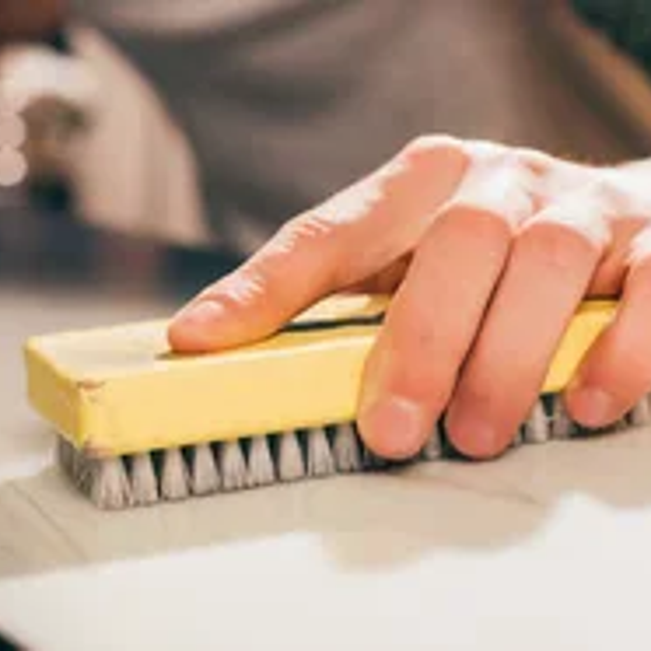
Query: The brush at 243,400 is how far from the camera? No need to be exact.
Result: It's 50 centimetres away.
